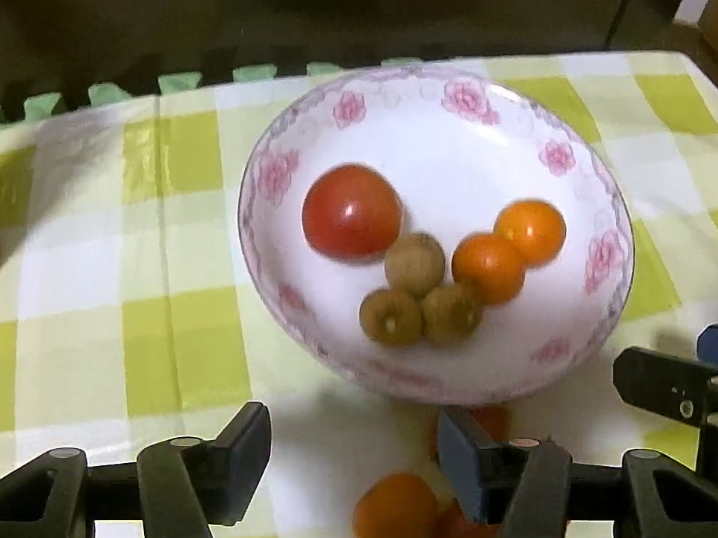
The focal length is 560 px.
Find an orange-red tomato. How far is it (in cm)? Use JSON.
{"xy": [353, 208], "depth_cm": 22.6}
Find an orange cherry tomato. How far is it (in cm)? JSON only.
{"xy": [394, 519], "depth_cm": 18.6}
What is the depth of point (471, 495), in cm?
10.9
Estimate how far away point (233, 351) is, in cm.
23.6
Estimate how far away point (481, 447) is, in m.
0.109
